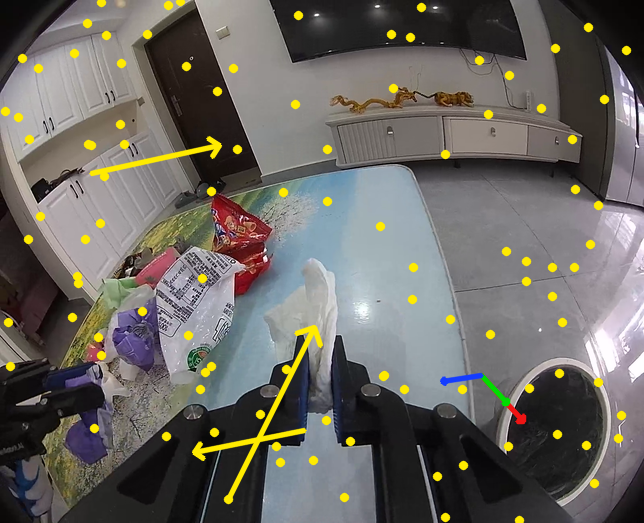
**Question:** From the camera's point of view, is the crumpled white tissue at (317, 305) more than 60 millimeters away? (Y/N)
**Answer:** Y

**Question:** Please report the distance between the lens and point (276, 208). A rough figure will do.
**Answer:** 344 millimeters

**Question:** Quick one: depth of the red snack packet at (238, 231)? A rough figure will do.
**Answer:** 242 millimeters

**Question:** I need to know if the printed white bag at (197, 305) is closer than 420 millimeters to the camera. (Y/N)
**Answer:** Y

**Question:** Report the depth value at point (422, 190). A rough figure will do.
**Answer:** 1160 millimeters

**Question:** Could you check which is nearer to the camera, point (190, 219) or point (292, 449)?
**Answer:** point (292, 449)

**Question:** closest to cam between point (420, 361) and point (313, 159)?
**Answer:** point (420, 361)

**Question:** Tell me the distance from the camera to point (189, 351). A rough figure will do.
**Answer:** 162 millimeters

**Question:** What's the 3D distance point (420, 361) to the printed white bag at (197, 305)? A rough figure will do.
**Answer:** 178 millimeters

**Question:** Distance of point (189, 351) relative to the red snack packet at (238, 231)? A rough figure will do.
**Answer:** 132 millimeters

